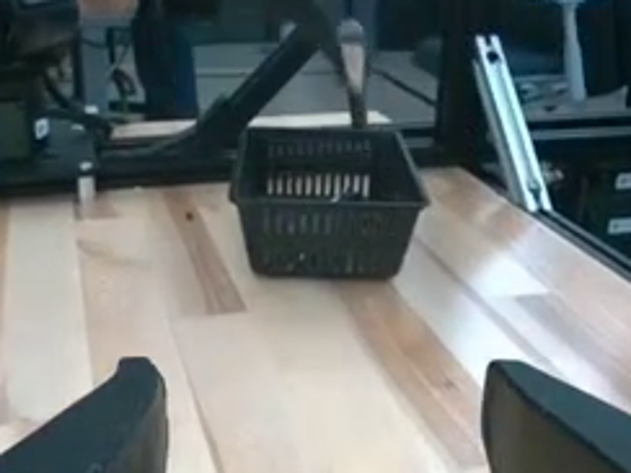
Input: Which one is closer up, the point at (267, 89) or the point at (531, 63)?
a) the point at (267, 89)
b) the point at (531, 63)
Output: a
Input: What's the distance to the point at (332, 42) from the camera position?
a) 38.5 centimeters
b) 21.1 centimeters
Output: a
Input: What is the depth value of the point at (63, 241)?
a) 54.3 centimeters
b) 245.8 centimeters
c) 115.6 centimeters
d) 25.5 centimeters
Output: a
